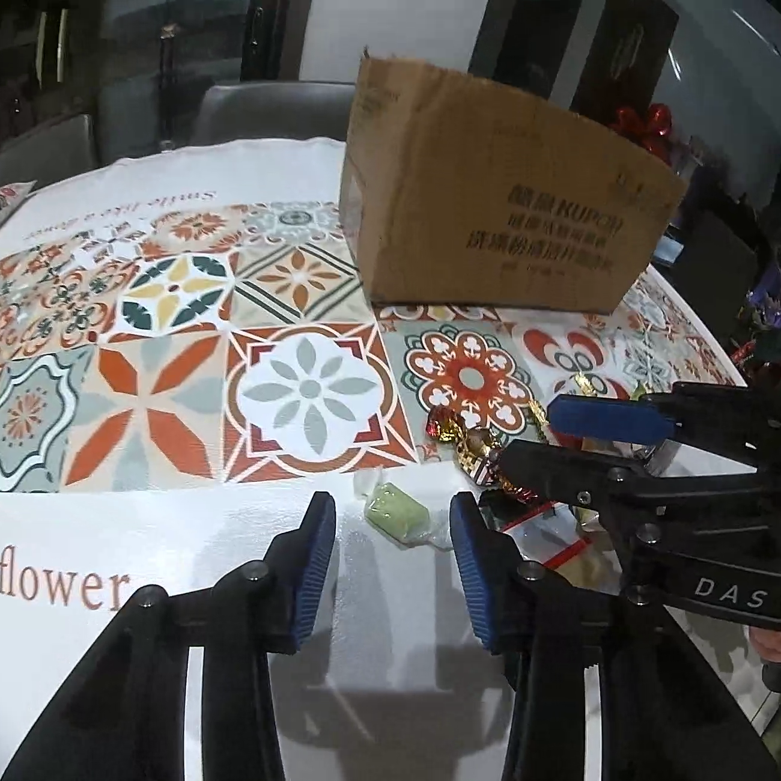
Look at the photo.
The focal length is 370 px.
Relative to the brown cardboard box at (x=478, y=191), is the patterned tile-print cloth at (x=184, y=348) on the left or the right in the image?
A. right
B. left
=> B. left
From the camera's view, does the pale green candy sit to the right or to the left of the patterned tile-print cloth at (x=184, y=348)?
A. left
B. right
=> B. right
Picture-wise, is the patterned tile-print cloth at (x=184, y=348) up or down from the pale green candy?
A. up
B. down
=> A. up
